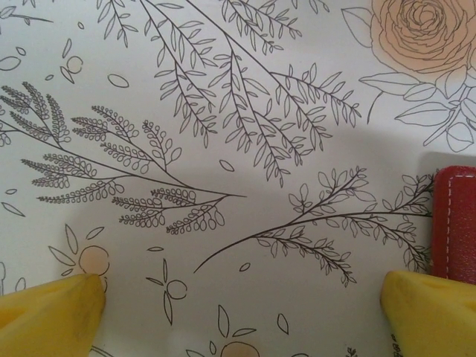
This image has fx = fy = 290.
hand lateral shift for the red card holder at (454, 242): 62 mm to the right
